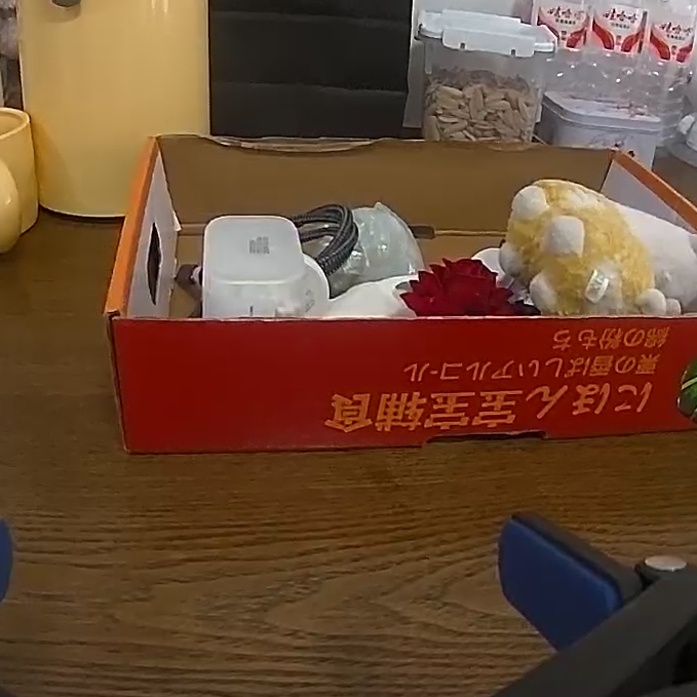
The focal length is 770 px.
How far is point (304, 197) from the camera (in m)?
0.511
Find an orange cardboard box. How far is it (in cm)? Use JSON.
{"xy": [425, 382], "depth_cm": 31.5}
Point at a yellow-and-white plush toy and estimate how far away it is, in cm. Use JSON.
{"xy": [602, 244], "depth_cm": 31.5}
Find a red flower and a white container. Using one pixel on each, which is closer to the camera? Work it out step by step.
Red flower: pixel (453, 291), depth: about 36.4 cm
White container: pixel (258, 260), depth: about 31.3 cm
Compare the depths: 31.3 < 36.4
Closer to the camera: white container
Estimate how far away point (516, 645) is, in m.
0.246
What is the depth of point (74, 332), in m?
0.418
